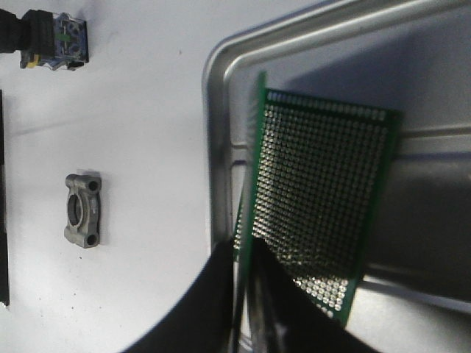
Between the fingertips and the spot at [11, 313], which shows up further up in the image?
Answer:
The fingertips.
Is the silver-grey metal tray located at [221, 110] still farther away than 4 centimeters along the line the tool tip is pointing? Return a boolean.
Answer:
True
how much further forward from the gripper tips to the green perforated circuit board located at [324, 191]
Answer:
2.9 centimeters.
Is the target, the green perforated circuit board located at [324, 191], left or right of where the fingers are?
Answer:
Right.
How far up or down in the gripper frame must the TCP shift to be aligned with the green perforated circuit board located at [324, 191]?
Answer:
1.4 centimeters up.
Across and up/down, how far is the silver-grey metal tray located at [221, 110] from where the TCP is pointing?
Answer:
0.9 centimeters to the left, 3.5 centimeters up.
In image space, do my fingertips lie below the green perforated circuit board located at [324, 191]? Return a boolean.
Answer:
True.
